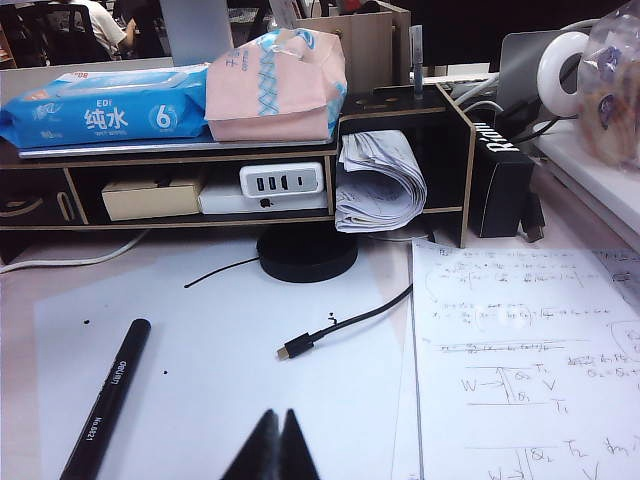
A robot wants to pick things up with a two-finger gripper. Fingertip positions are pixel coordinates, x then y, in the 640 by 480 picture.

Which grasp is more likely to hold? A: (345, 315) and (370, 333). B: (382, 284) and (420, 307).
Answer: A

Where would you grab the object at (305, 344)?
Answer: [[339, 320], [357, 338]]

